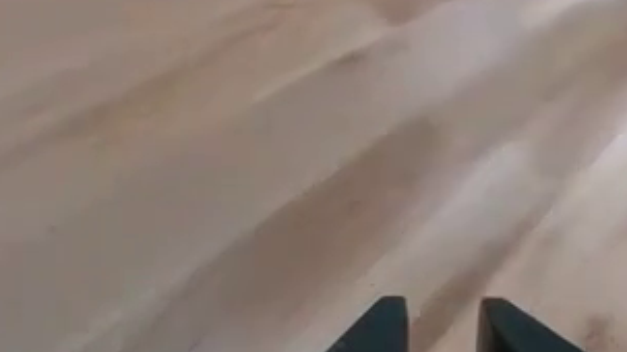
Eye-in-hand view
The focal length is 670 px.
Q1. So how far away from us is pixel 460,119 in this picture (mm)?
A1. 369

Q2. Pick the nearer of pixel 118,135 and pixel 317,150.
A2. pixel 118,135

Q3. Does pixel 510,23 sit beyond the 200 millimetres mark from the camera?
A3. Yes

